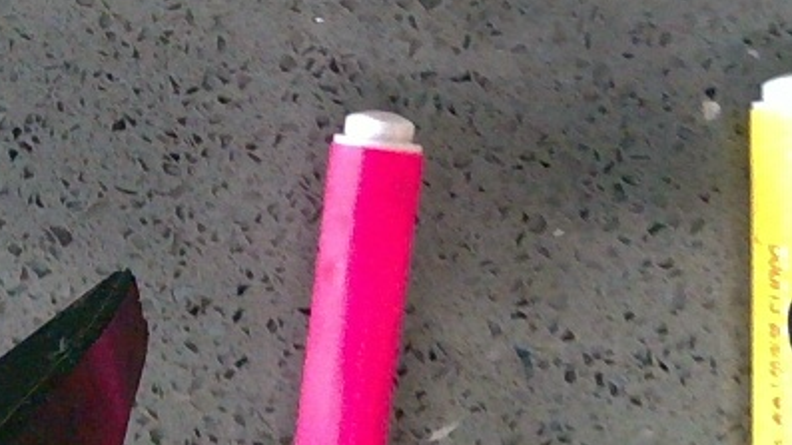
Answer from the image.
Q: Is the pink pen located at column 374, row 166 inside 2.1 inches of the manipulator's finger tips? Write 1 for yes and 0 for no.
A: 1
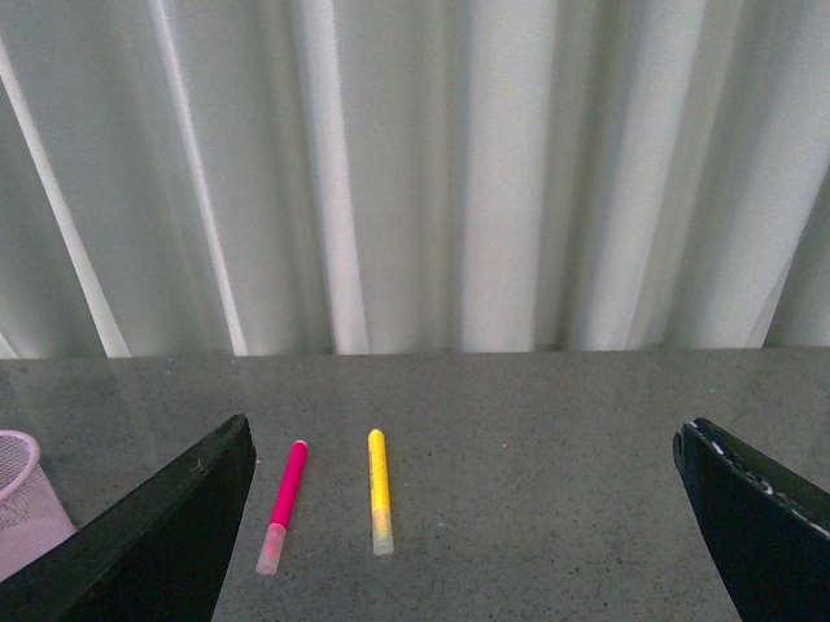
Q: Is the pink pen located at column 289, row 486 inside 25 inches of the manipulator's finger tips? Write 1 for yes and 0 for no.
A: 1
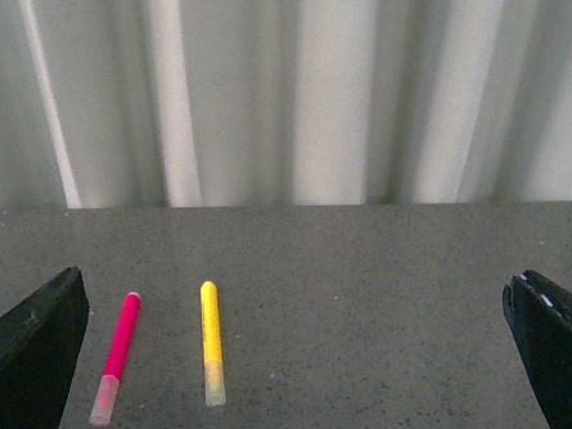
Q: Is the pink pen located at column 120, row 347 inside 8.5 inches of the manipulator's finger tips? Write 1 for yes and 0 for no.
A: 0
